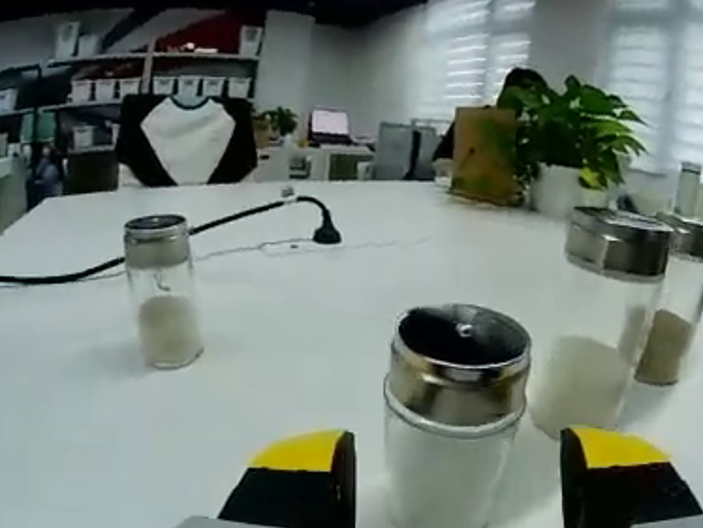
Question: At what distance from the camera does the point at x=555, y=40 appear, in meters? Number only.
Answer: 2.304

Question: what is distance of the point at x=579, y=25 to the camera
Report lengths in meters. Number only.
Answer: 2.096

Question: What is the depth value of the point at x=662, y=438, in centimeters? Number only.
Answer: 15.9

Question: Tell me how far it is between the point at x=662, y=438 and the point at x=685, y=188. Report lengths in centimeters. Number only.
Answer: 99.4

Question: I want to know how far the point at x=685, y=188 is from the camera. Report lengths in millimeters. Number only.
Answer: 776

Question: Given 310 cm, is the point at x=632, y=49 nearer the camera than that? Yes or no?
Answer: Yes.

